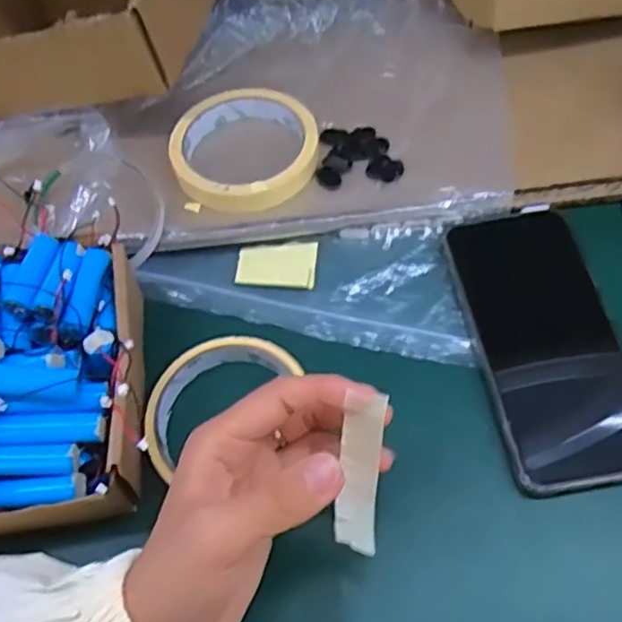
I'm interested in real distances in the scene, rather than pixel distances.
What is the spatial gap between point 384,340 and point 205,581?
0.185 metres

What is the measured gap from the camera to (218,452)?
0.852ft

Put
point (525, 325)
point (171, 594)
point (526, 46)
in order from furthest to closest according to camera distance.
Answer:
point (526, 46)
point (525, 325)
point (171, 594)

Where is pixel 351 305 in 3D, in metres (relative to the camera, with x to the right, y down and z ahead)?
(0.025, -0.004, 0.394)

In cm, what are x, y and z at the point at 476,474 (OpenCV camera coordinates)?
(8.5, 8.4, 33.5)

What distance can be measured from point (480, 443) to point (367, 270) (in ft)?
0.418

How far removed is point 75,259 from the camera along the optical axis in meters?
0.344

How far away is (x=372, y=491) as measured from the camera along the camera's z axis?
275 millimetres

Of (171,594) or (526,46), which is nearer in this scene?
(171,594)

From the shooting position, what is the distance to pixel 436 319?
38.7cm

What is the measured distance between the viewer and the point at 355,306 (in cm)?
39.3

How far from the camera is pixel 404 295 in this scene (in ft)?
1.293

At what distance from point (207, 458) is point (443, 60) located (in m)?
0.338

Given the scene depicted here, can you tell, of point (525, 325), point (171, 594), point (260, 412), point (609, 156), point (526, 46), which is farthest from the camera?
point (526, 46)

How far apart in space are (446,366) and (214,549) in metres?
0.182

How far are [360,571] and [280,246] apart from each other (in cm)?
20.0

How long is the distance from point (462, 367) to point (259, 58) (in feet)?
0.923

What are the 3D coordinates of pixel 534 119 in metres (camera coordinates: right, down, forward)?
(0.147, -0.126, 0.429)

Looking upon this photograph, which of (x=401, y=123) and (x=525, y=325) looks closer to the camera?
(x=525, y=325)

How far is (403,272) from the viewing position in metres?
0.399

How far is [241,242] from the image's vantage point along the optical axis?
0.413 metres

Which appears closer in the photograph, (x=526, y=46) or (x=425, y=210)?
(x=425, y=210)

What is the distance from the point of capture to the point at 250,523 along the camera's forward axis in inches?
9.14
